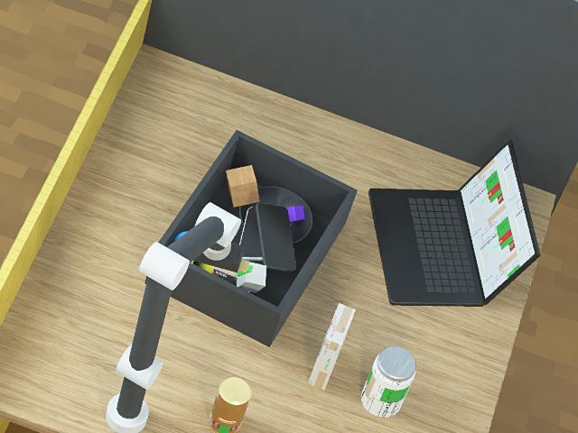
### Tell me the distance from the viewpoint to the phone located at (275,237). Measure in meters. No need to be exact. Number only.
4.4

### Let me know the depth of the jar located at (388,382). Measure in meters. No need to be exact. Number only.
4.2

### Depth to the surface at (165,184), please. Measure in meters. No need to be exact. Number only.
4.6

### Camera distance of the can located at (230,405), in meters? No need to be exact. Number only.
4.1

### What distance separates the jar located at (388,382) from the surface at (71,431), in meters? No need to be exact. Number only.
0.6

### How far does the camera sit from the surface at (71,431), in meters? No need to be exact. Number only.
4.2

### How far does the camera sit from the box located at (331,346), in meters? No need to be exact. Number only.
4.2

